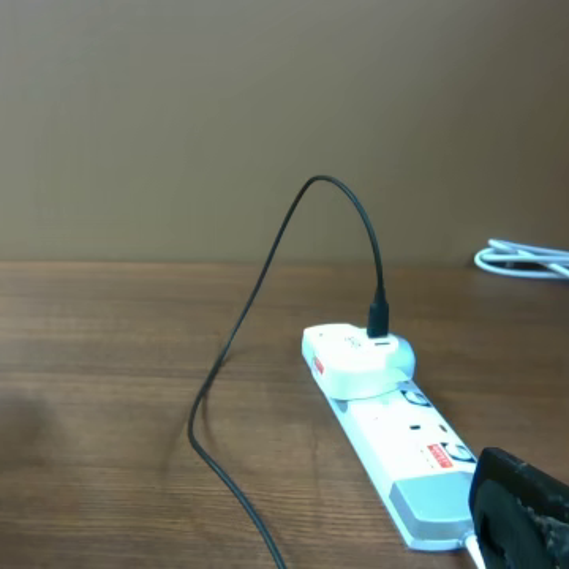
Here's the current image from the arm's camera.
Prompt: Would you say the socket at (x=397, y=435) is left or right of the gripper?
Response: Right

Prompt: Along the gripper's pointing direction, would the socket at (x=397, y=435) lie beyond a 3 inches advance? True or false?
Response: True

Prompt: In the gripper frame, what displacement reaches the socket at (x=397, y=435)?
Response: 4.3 inches to the right, 6.2 inches down and 7.5 inches forward

